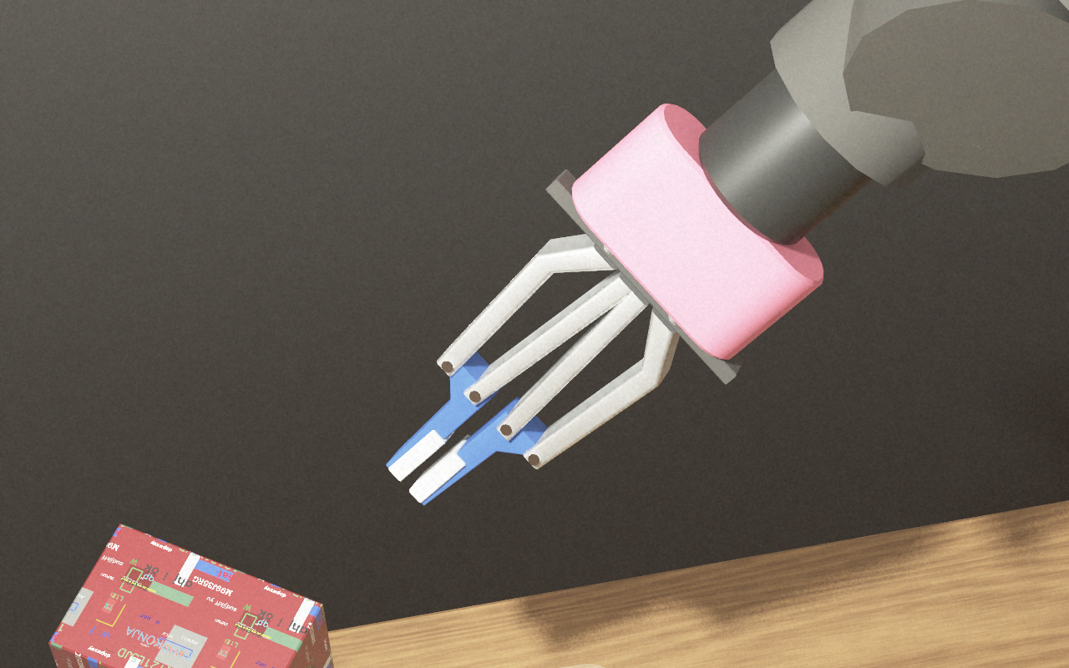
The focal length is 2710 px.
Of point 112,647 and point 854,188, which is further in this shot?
point 112,647

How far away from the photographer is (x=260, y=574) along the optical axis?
1.785 meters

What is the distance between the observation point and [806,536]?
1.887 metres

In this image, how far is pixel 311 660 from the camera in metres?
1.090

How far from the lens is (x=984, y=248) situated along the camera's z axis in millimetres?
1620

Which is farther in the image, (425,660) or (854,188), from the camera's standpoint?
(425,660)

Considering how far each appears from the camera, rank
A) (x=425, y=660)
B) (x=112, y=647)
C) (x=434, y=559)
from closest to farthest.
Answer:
(x=112, y=647) < (x=425, y=660) < (x=434, y=559)

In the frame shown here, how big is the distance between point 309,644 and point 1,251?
442 millimetres

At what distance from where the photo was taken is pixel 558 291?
1.572 metres

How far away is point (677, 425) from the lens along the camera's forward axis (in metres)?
1.726

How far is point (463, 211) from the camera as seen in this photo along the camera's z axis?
1.489m

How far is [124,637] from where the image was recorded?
3.508ft

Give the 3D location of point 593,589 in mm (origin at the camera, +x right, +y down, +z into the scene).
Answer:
(27, 118, 1259)

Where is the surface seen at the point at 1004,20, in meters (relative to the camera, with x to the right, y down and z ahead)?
(0.146, -0.097, 0.841)

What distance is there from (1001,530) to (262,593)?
14.98 inches

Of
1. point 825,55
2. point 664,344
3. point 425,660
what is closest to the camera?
point 825,55

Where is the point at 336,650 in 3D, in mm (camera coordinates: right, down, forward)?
(-91, 145, 1243)

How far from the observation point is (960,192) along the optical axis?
61.64 inches

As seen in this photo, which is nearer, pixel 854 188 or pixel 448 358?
pixel 854 188

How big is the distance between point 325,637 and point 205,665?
0.057m

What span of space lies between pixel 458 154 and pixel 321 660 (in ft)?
1.358

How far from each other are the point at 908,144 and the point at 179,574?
1.186 feet

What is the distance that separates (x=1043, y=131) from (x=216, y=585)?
1.281 feet
